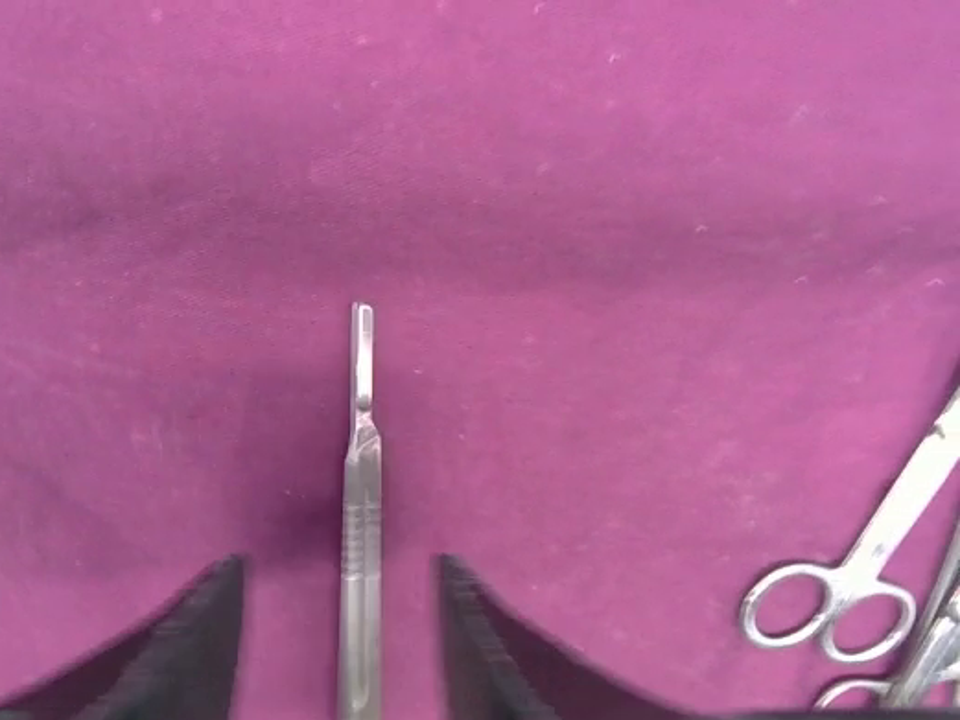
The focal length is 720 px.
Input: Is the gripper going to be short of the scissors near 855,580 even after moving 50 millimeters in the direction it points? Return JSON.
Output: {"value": false}
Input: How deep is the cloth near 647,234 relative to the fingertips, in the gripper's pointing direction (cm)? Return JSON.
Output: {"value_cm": 5.6}
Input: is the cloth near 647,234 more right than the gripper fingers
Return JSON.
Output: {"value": true}
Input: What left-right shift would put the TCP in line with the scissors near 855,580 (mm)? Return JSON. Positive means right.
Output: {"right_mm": 138}
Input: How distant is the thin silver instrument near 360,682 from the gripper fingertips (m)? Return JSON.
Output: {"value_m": 0.060}
